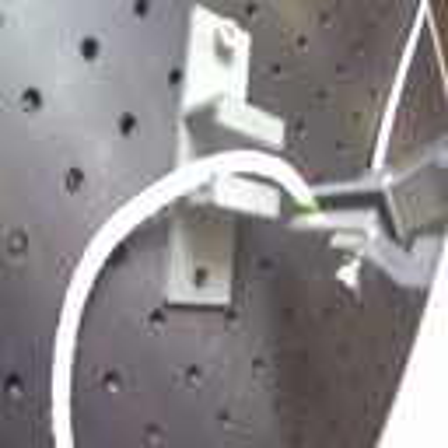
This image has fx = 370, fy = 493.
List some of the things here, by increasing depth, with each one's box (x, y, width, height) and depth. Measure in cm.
1. gray plastic bracket: [164, 7, 120, 301]; 11.8 cm
2. metal screw: [214, 18, 24, 38]; 13.9 cm

